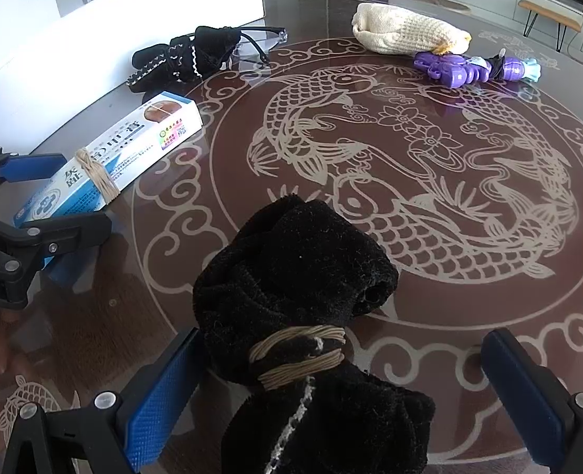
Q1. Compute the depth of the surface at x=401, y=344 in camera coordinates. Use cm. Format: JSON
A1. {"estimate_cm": 10.9}

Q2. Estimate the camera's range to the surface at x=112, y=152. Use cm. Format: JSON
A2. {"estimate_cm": 16.8}

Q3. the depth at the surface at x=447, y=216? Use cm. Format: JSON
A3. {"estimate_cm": 13.9}

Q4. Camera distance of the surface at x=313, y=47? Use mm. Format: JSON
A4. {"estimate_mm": 275}

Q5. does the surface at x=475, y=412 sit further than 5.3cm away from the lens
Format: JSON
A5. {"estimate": true}

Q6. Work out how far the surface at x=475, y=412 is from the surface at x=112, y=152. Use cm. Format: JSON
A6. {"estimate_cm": 22.0}

